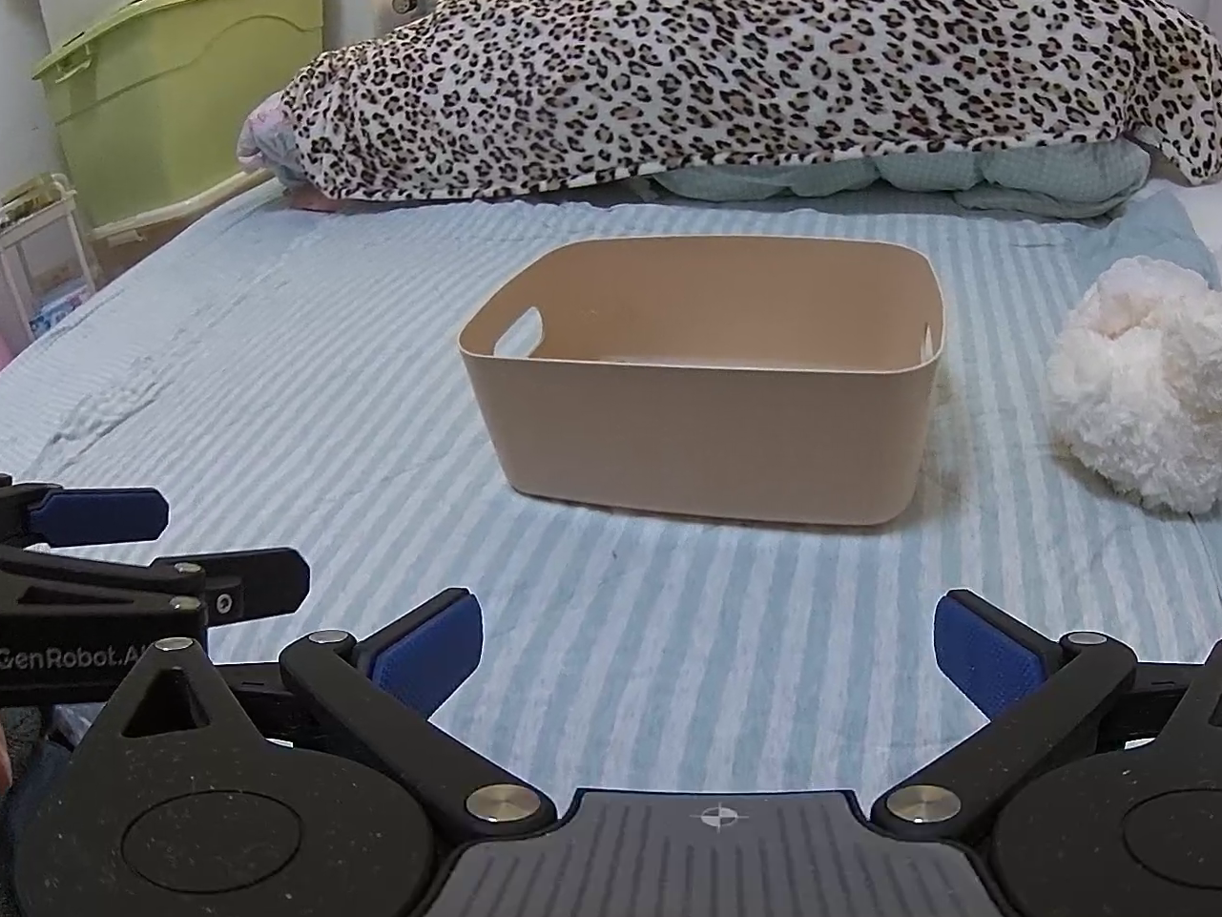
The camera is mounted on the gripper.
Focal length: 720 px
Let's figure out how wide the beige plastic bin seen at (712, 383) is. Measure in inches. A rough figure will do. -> 10 in
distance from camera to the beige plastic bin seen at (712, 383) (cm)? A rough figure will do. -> 37 cm
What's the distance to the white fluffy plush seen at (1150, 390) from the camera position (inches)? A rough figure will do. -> 16 in
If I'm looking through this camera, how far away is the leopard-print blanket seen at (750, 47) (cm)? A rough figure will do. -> 79 cm
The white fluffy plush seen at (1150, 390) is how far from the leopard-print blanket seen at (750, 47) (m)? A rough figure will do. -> 0.64 m
